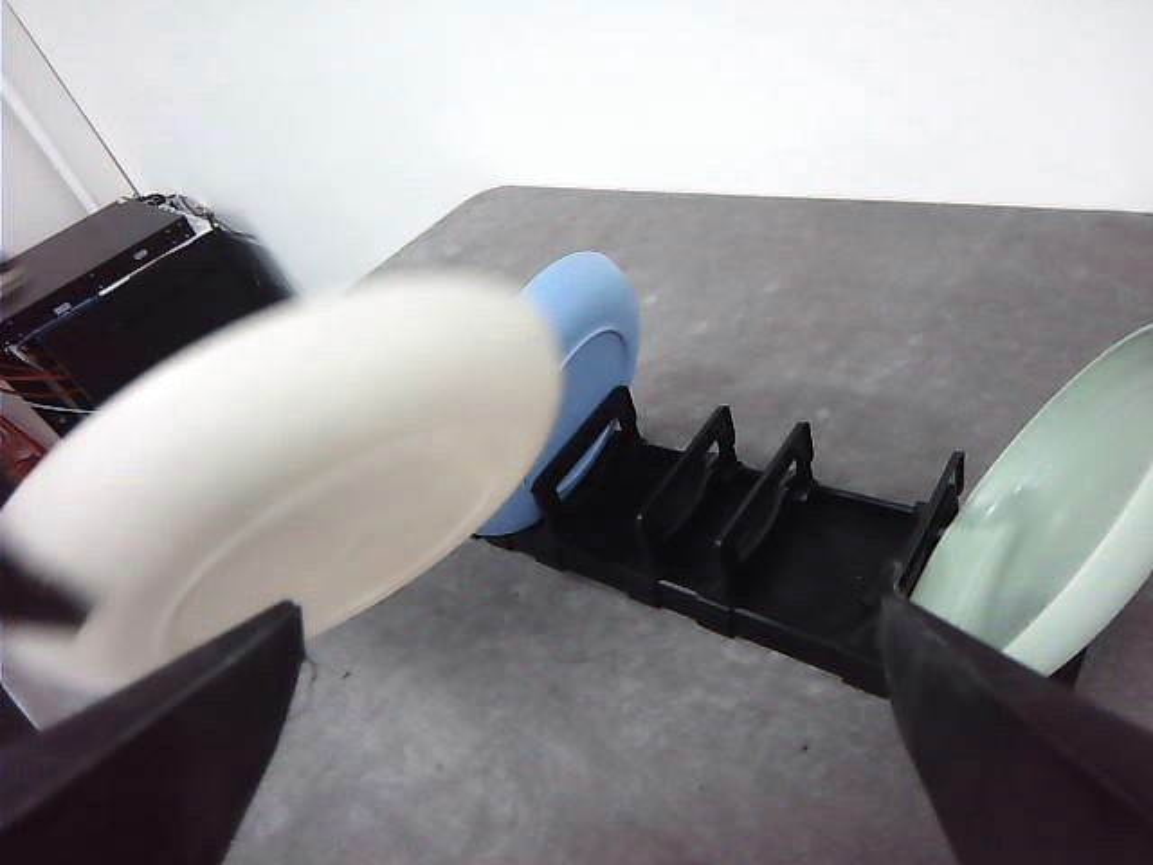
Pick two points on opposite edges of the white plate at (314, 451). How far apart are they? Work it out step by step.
True span ≈ 19.6 cm
Edge pixels: (64, 584), (552, 340)
Apparent span = √((552 − 64)² + (584 − 340)²) = 546 px
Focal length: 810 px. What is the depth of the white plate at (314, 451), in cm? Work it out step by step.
Distance = focal length × true span / apparent span = 810 × 19.6 / 546 = 29.1 cm
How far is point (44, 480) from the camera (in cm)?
24.9
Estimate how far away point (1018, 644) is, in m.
0.279
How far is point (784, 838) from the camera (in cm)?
38.1
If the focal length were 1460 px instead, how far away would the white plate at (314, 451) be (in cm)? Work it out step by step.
Distance = focal length × true span / apparent span = 1460 × 19.6 / 546 = 52.4 cm
